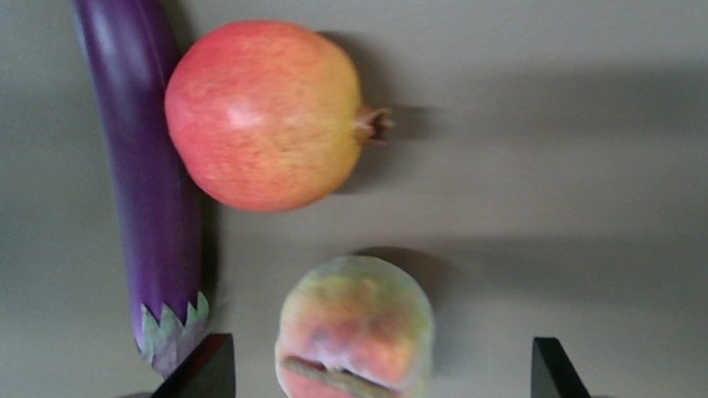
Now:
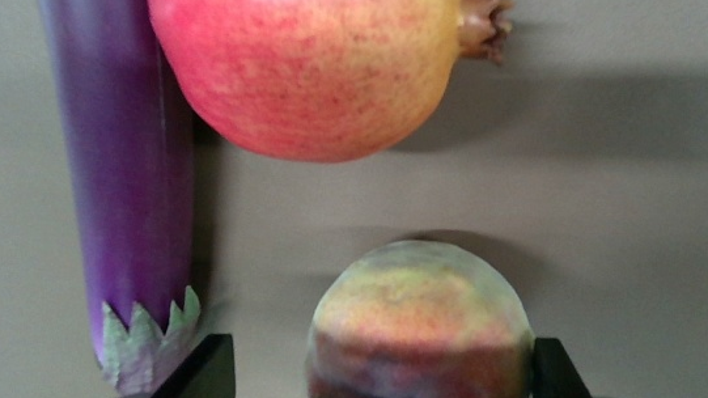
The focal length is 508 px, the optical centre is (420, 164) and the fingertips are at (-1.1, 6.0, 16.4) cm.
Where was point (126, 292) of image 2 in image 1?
[156, 297]
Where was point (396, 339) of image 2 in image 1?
[328, 321]
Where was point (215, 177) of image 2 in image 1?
[216, 215]
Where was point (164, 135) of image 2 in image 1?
[179, 191]
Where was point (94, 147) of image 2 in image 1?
[134, 202]
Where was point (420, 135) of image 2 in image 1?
[353, 185]
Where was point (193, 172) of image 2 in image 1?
[199, 214]
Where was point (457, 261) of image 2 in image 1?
[375, 269]
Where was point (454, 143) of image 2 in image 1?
[378, 188]
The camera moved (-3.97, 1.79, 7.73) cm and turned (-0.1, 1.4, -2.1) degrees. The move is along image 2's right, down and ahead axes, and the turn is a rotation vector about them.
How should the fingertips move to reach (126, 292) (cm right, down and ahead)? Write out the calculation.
In image 1: (156, 297)
Lens distortion: small
Corrected for the turn = (156, 297) rotated by (0.1, -1.4, 2.1) degrees = (135, 288)
Disparity in x = 135 - 126 = 9 px, too small to triangulate
Depth ≈ 17.8 cm
Right of the camera = (x - centre x) * depth / focal length = (126 - 420) * 17.8 / 508 = -10.3 cm
Down from the camera = (y - centre y) * depth / focal length = (292 - 164) * 17.8 / 508 = 4.5 cm
From the fingertips = (right, down, depth) - fingertips = (-10.3, 4.5, 17.8) - (-1.1, 6.0, 16.4) = (-9.2, -1.5, 1.4) cm
Is that point where the fingertips would close? no
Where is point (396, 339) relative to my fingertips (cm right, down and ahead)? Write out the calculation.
In image 1: (328, 321)
Lens distortion: small
Corrected for the turn = (328, 321) rotated by (0.1, -1.4, 2.1) degrees = (309, 317)
Disparity in x = 309 - 396 = -87 px
Pixels from centre = 309 - 420 = -111 px
Depth = (focal length * move right - pixels from centre * move ahead) / disparity = (508 * (-3.97) - (-111) * 7.73) / (-87) = (-2016.76 - (-858.03)) / (-87) = -1158.73 / (-87) = 13.3 cm
Right of the camera = (x - centre x) * depth / focal length = (396 - 420) * 13.3 / 508 = -0.6 cm
Down from the camera = (y - centre y) * depth / focal length = (339 - 164) * 13.3 / 508 = 4.6 cm
From the fingertips = (right, down, depth) - fingertips = (-0.6, 4.6, 13.3) - (-1.1, 6.0, 16.4) = (0.5, -1.4, -3.1) cm
Is that point where the fingertips would close? maybe
